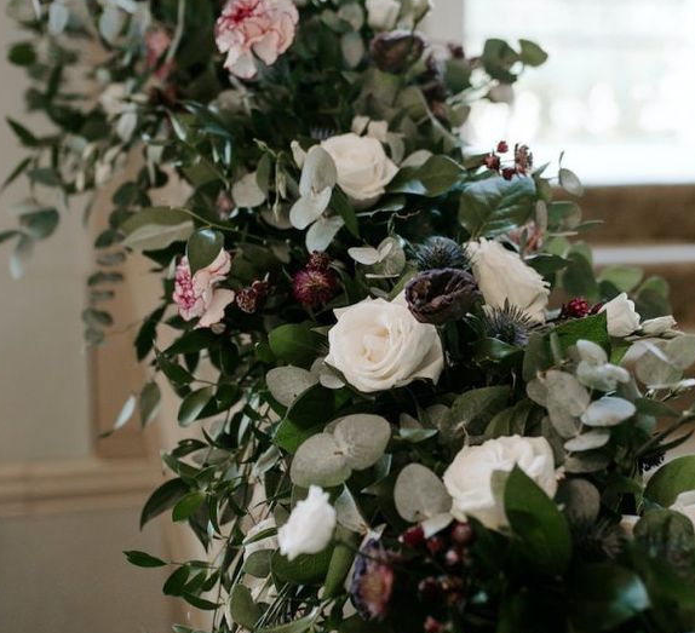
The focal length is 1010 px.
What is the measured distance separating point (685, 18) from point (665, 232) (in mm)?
1830

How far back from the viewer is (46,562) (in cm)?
203

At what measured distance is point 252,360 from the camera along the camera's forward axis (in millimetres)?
968

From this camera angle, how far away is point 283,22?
3.12 feet

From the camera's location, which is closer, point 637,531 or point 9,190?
point 637,531

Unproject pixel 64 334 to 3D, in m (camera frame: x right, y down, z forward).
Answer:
(-0.59, 0.04, 2.14)

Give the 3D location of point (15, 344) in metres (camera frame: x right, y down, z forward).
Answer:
(-0.69, 0.06, 2.12)

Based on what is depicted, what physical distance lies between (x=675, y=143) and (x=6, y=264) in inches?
117

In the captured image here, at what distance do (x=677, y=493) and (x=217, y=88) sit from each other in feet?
2.49

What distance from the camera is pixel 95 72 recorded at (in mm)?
1446

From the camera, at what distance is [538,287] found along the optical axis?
2.49ft

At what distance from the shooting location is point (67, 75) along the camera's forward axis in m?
2.02

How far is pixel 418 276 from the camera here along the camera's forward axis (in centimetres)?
66

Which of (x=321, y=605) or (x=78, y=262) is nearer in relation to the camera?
(x=321, y=605)

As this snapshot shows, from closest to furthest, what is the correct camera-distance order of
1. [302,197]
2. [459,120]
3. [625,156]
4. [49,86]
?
[302,197]
[459,120]
[49,86]
[625,156]

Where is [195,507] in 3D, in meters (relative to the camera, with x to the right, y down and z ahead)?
(-0.13, 0.16, 0.86)

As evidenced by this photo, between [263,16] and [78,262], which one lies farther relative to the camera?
[78,262]

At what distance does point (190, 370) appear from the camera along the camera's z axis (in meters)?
1.03

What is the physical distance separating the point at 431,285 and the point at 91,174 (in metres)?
0.81

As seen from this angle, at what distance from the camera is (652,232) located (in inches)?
99.8

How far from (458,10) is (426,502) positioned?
1704mm

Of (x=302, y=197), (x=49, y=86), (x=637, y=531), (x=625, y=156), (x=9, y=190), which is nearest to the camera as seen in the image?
(x=637, y=531)

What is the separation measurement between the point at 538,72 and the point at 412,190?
3.27 metres
